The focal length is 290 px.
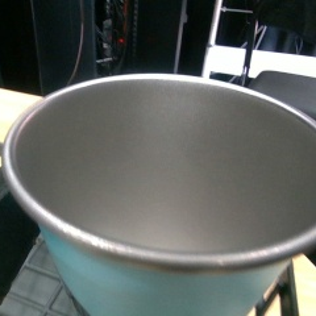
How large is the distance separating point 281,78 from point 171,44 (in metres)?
0.67

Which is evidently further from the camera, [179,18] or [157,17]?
[157,17]

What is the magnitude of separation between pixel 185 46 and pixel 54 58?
33.57 inches

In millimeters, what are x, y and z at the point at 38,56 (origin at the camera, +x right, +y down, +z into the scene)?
(-547, -470, 1266)

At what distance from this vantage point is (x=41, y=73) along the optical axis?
131.2cm

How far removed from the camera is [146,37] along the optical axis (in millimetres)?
1737

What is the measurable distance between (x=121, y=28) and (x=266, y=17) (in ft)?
4.06

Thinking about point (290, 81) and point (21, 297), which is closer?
point (21, 297)

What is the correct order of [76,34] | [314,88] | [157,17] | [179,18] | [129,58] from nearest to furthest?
1. [314,88]
2. [76,34]
3. [179,18]
4. [157,17]
5. [129,58]

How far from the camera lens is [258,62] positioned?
5.416 feet

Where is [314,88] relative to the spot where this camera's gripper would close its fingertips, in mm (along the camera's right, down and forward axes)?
(543, -248, 935)

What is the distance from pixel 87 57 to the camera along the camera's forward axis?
1.43 metres

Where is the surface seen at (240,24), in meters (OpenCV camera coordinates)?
(0.490, -0.803, 1.764)

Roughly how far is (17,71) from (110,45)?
0.70 meters

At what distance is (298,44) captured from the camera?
174.4 centimetres

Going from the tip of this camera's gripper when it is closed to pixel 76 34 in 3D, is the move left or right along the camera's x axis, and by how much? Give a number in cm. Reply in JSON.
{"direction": "left", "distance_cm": 38.3}

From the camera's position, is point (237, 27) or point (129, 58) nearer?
point (237, 27)

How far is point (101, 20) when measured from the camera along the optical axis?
1.81 meters

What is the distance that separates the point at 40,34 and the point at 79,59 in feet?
0.74

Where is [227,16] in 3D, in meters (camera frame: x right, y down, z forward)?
(0.410, -0.848, 1.751)

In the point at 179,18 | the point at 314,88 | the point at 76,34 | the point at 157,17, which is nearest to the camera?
the point at 314,88

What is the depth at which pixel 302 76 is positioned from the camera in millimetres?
1148

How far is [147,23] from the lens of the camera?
1683 mm

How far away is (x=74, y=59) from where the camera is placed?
138.4 cm

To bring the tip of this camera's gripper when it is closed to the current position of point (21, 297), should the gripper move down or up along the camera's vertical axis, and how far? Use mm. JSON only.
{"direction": "down", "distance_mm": 83}

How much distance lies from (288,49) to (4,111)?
181.6 cm

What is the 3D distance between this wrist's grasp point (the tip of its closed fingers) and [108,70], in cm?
188.7
